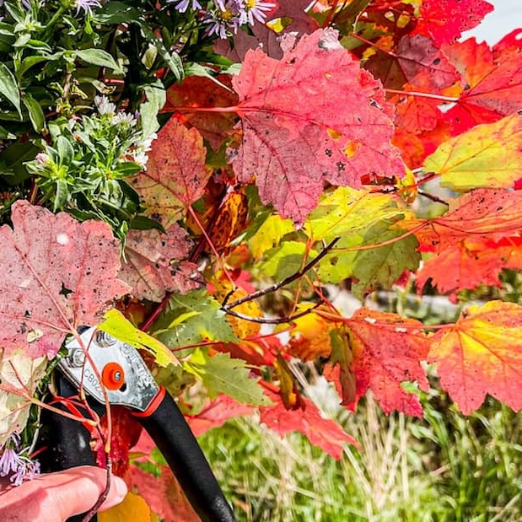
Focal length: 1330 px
| camera range to the pink maple leaf located at x=309, y=125 (mm) | 650 |
| true distance the pink maple leaf located at x=309, y=125 to the pruning shears located at x=72, y=447 (mm) | 208 |
| the surface at x=189, y=309/the surface at x=83, y=238 farther from lens | surface at x=189, y=309 |
| range to the pruning shears (mm) | 694 |
| the surface at x=347, y=156 depth value (mm) | 654 |
| the surface at x=369, y=97 distance from the surface at x=347, y=156 (mm) | 34 |
